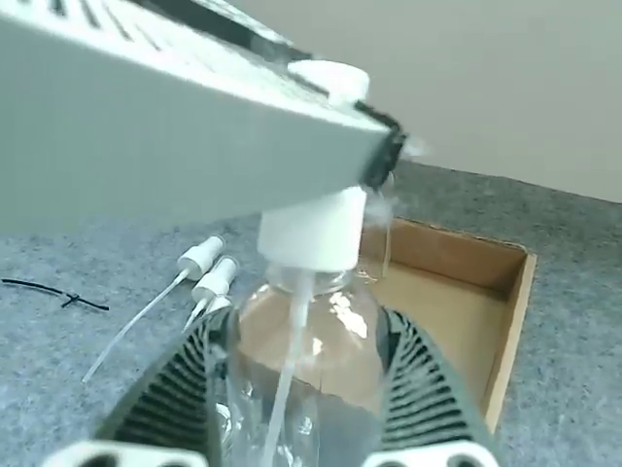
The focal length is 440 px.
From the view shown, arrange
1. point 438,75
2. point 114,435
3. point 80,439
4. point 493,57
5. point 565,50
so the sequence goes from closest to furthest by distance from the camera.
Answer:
point 114,435 < point 80,439 < point 565,50 < point 493,57 < point 438,75

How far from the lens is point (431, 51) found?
0.410 metres

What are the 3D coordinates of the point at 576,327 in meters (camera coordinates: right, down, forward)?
(0.167, 0.061, 0.289)

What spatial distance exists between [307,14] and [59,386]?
15.56 inches

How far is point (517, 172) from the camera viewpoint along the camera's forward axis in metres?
0.432

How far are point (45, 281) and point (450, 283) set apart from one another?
0.316 metres

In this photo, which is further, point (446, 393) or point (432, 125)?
point (432, 125)

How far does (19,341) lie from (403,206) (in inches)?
12.62

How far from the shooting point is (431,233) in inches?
12.53

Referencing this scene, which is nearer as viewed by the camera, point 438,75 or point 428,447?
point 428,447

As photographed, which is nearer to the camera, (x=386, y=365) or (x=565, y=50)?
(x=386, y=365)

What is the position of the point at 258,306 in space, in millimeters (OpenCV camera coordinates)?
(-15, 17, 104)

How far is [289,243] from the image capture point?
0.091 metres

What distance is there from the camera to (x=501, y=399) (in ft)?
0.675

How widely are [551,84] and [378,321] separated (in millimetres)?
360

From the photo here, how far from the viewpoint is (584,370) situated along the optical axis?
26.3 centimetres

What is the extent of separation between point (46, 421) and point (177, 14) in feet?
0.849

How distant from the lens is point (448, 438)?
7.9 centimetres

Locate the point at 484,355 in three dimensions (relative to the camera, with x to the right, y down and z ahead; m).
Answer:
(0.101, 0.075, 0.272)

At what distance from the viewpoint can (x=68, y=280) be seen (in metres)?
0.350

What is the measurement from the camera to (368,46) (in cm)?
43.7

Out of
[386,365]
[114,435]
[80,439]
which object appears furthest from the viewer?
[80,439]

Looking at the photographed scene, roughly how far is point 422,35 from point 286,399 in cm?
39.2
